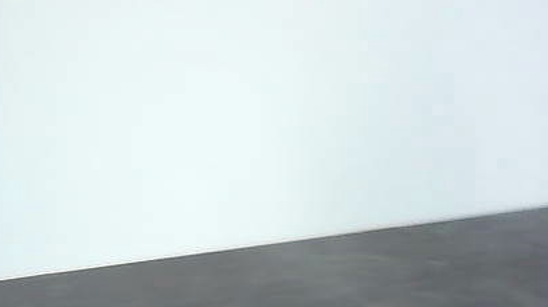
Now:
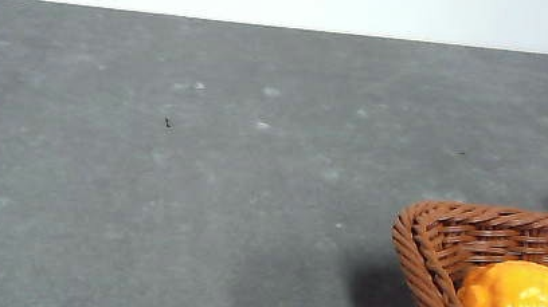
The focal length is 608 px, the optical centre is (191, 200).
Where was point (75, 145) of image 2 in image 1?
out of view
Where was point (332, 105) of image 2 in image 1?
out of view
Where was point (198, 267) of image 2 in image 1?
out of view
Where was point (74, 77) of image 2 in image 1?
out of view
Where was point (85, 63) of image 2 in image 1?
out of view
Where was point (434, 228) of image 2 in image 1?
out of view
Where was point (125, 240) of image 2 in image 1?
out of view
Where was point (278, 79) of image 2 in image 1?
out of view
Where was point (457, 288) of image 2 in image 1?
out of view
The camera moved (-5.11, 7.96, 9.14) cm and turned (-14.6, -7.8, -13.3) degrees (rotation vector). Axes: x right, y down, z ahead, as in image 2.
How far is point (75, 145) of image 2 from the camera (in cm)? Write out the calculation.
Match in image 1: out of view, so can't triangulate
Estimated depth ≈ 43.5 cm
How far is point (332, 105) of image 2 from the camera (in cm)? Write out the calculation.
Match in image 1: out of view, so can't triangulate
Estimated depth ≈ 55.3 cm
